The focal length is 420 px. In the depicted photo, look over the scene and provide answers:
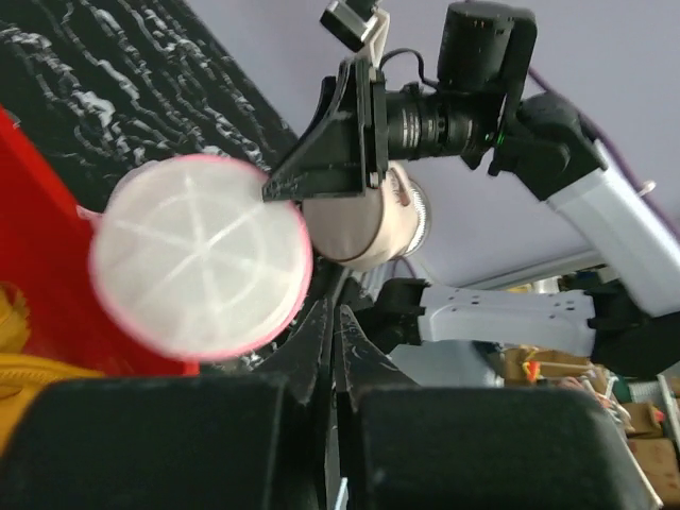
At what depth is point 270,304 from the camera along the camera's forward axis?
0.315m

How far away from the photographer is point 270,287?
12.49 inches

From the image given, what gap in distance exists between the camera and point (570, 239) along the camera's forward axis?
2.550 ft

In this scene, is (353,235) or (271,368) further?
(353,235)

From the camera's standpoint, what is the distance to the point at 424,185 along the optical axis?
779mm

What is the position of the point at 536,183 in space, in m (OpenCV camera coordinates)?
(0.164, -0.064, 0.348)

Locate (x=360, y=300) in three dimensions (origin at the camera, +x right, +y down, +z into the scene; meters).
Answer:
(0.031, 0.067, 0.679)

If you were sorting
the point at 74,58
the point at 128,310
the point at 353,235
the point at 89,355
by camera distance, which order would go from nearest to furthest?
1. the point at 128,310
2. the point at 89,355
3. the point at 74,58
4. the point at 353,235

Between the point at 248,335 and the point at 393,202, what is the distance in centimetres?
34.9

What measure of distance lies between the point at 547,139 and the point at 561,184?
4.4 centimetres

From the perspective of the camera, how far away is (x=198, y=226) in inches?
12.09

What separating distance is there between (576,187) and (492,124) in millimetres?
88

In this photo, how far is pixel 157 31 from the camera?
21.54 inches

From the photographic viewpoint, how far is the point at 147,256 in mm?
296

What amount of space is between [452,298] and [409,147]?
9.53 inches

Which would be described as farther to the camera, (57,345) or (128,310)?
(57,345)

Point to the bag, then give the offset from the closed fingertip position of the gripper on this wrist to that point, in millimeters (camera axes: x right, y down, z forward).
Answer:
(202, 271), offset (-100, -10, 154)

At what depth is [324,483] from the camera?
6.9 centimetres
